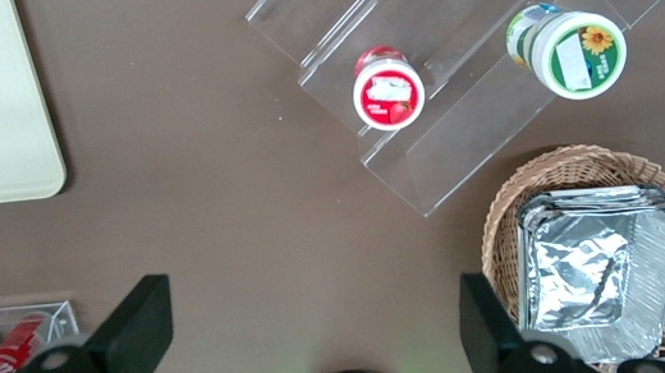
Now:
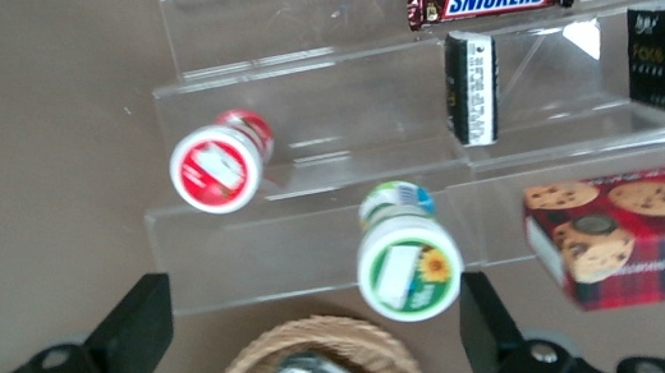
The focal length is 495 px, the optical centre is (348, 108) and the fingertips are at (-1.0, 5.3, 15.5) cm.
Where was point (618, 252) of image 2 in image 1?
out of view
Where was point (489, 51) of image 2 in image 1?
out of view
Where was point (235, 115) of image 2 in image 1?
[365, 56]
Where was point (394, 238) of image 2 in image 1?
[553, 40]
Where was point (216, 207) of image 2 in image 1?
[407, 119]
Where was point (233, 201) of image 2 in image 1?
[415, 107]
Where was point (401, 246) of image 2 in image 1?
[562, 42]
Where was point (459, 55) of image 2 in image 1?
out of view
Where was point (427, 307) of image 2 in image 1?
[611, 71]
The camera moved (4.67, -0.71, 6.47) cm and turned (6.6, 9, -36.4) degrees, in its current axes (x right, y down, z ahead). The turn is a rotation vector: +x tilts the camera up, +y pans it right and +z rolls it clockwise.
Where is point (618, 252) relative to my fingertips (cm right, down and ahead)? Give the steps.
Same point in image 1: out of view, so can't triangulate
Depth by eye ≈ 25.5 cm
Right of the camera ≈ 14.1 cm
Down from the camera ≈ 7.5 cm
From the fingertips = (right, down, depth) − fingertips = (14.1, 7.5, 25.5) − (-1.0, 5.3, 15.5) = (15.1, 2.2, 10.0) cm
Is that point where the fingertips would close? no
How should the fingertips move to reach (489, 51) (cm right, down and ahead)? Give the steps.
Same point in image 1: out of view, so can't triangulate
Depth by eye ≈ 32.6 cm
Right of the camera = (x − centre x) × depth / focal length = (489 − 348) × 32.6 / 495 = 9.3 cm
Down from the camera = (y − centre y) × depth / focal length = (51 − 108) × 32.6 / 495 = -3.8 cm
From the fingertips = (right, down, depth) − fingertips = (9.3, -3.8, 32.6) − (-1.0, 5.3, 15.5) = (10.3, -9.1, 17.1) cm
Is that point where the fingertips would close? no
